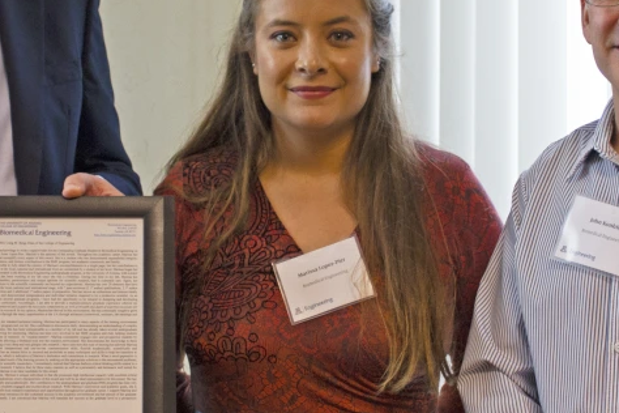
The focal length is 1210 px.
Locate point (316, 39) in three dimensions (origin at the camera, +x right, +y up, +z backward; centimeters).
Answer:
(1, 27, -195)

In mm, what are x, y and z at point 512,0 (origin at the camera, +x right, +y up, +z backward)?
(506, 512, -2983)

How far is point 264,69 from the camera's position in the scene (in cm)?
198

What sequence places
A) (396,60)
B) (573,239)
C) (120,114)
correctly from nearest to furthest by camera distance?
1. (573,239)
2. (396,60)
3. (120,114)

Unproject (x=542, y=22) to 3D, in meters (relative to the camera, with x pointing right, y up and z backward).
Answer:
(0.57, 0.45, -2.93)

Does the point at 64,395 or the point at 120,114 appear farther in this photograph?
the point at 120,114

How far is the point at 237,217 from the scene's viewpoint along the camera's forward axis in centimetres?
197

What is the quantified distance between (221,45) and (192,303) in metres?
1.38

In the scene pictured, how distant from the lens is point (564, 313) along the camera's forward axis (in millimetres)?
1783

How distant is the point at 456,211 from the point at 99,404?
2.28 feet

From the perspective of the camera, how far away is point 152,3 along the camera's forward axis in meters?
3.12

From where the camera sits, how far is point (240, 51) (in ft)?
6.92

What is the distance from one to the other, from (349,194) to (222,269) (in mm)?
246

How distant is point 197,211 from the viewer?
2.01 meters

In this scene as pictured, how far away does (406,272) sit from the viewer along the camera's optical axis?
1936mm

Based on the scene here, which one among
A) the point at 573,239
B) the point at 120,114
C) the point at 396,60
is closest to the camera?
the point at 573,239

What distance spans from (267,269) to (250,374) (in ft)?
0.55

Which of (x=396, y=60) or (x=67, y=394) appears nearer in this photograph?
(x=67, y=394)

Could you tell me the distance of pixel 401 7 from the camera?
312 centimetres

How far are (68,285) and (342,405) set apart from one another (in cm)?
46

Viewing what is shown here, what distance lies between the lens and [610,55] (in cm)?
178

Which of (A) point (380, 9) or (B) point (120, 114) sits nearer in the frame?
(A) point (380, 9)

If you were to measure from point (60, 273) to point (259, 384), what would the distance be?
352 millimetres
